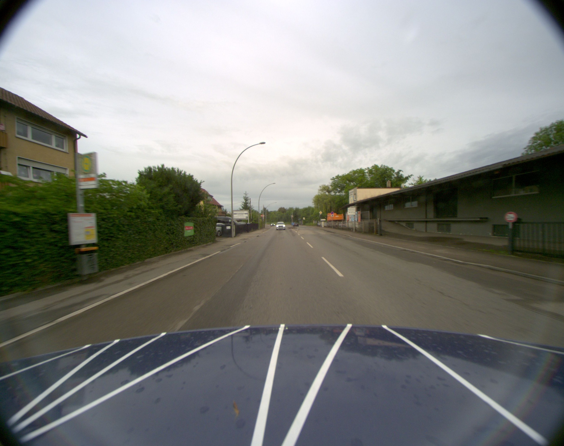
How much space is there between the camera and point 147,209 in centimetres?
861

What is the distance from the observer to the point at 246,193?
50489 mm

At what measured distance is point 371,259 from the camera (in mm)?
9082

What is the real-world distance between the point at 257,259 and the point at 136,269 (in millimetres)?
4592

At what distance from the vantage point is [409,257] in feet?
31.7

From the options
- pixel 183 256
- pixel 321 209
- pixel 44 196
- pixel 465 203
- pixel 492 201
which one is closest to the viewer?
pixel 44 196

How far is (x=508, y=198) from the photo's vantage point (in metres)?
12.6

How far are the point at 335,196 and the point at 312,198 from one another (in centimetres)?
698

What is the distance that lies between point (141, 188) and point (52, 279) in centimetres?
532

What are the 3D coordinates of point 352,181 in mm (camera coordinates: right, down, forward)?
(18170, -11422, 52158)

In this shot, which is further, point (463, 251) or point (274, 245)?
point (274, 245)

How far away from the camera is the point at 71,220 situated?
5.19 meters

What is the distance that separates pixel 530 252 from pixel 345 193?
1681 inches

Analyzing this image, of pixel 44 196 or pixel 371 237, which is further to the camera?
pixel 371 237

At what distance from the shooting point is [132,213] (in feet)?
24.7

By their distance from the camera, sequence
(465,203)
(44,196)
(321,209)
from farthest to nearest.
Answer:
1. (321,209)
2. (465,203)
3. (44,196)

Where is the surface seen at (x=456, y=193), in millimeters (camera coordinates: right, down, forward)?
(14669, -2706, 16732)

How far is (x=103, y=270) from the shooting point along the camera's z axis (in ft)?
20.6

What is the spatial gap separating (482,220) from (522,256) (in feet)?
23.9

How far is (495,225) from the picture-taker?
13.4 meters

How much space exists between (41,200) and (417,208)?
26.9m

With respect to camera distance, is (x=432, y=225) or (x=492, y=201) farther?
(x=432, y=225)

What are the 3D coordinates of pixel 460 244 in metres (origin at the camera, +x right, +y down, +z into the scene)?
(10.80, 1.19, 12.04)
